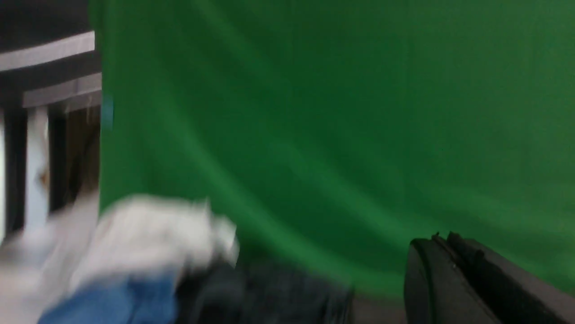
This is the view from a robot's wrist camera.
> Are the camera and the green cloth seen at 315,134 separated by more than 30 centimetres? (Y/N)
Y
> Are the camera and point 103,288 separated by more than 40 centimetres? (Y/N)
Y
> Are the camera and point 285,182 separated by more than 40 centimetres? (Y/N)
Y
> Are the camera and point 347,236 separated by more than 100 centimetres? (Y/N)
N
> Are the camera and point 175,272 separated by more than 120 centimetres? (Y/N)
N
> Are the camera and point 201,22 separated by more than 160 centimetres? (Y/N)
N
